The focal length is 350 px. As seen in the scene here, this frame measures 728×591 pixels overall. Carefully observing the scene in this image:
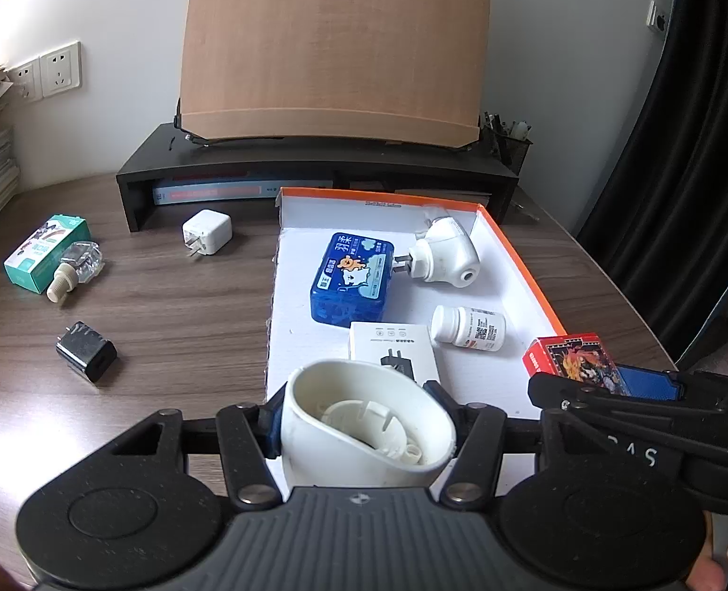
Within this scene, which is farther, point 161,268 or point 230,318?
point 161,268

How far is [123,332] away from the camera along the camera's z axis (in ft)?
0.810

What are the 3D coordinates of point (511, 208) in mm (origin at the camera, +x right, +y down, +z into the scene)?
(238, -143, 522)

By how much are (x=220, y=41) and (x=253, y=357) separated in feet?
1.182

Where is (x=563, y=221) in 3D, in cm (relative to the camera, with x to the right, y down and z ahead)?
(52.2, -19.7, 80.3)

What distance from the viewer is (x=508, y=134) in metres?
0.526

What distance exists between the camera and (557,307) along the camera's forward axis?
0.354 meters

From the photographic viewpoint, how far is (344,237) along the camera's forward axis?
0.320m

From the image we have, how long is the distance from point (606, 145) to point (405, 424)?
0.908 m

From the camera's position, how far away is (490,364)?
278 millimetres

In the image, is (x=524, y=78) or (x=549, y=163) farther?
(x=549, y=163)

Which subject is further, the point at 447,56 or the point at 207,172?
the point at 447,56

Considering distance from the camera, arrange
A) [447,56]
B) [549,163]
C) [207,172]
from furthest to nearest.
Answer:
[549,163], [447,56], [207,172]

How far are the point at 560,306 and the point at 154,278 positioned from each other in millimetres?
432

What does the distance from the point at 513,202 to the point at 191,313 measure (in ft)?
1.636

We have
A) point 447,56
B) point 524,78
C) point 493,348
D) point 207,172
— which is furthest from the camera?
point 524,78

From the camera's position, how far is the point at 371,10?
0.329 metres

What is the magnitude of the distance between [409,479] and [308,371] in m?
0.044

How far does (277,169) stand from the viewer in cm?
35.2

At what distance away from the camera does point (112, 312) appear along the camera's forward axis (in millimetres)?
259

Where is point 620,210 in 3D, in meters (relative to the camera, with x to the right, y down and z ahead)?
(0.624, -0.213, 0.671)

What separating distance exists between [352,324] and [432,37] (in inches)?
15.22

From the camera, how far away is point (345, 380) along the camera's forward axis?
11.2cm
